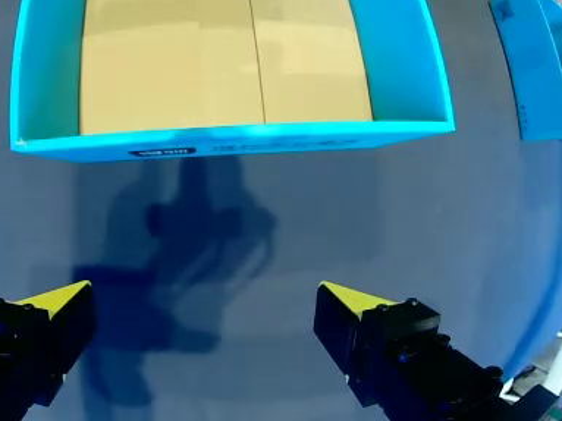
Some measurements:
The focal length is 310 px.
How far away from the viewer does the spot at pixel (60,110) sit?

9.0 inches

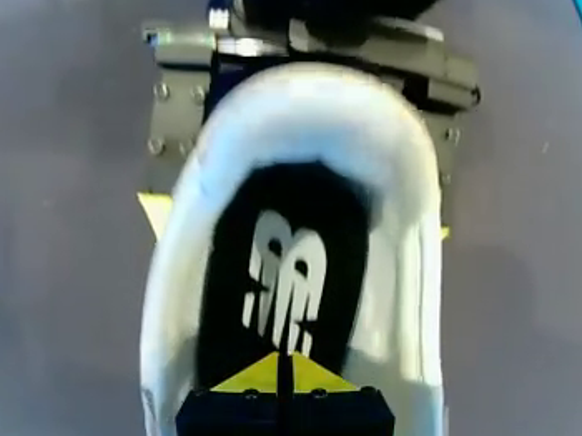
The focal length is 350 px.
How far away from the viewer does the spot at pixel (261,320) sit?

4.6 inches

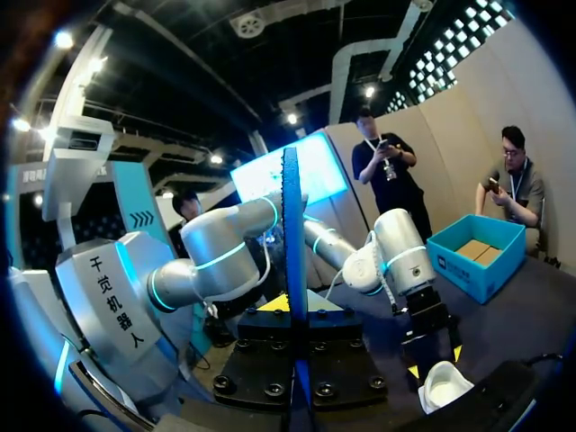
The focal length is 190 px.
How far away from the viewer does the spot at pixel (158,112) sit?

105.6 inches

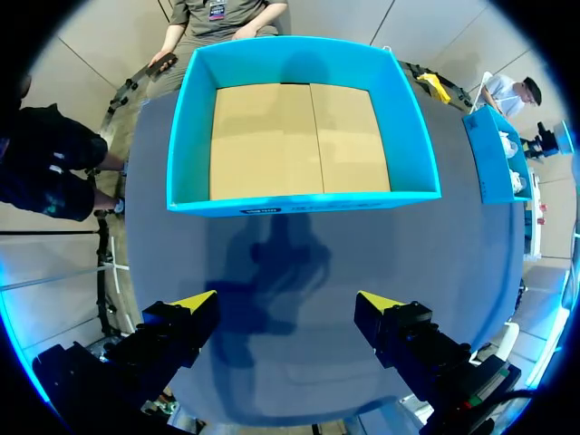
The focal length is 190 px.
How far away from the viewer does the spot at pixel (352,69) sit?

11.3 inches

